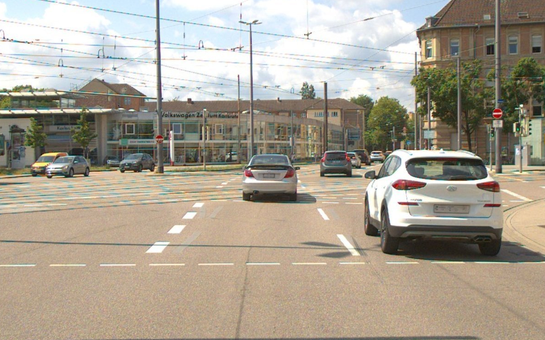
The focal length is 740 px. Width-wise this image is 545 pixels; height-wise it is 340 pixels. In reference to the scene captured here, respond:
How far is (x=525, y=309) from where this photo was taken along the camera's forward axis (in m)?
7.70

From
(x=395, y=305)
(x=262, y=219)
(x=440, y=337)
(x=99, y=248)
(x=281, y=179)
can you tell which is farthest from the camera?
(x=281, y=179)

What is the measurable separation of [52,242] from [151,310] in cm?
626

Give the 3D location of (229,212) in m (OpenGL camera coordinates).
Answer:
(-1.11, -1.05, -19.03)

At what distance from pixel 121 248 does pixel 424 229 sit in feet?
16.2

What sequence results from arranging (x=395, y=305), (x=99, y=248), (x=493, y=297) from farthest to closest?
(x=99, y=248) → (x=493, y=297) → (x=395, y=305)

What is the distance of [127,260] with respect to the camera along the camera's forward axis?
10.9 meters

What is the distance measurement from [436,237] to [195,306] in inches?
190

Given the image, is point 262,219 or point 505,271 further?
point 262,219

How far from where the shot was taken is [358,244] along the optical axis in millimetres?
13139

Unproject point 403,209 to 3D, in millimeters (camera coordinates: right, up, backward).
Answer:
(1965, -560, -11204)

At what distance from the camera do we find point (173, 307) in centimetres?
748

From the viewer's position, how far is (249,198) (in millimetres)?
22656

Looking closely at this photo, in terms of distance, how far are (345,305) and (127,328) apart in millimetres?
2322

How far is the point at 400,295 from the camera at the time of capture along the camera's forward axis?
8.36m

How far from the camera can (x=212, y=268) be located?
10112mm

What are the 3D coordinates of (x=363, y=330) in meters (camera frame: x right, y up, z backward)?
(0.80, -1.35, -6.60)

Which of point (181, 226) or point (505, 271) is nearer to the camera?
point (505, 271)

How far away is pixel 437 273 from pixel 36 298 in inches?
203

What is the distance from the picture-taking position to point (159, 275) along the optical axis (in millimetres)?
9541

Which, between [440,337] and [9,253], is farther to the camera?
[9,253]

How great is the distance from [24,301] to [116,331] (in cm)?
173

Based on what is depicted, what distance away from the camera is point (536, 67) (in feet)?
260
